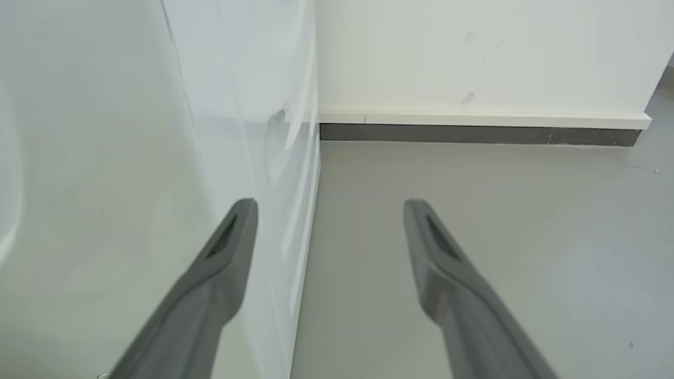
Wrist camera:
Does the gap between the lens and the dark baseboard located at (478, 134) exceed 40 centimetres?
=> Yes.
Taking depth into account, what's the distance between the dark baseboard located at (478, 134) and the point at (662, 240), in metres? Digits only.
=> 0.370
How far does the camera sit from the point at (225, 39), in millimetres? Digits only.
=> 190
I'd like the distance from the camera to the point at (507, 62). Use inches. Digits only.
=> 28.5
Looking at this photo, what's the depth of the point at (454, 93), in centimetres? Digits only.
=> 77.0
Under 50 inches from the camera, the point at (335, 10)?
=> Yes.
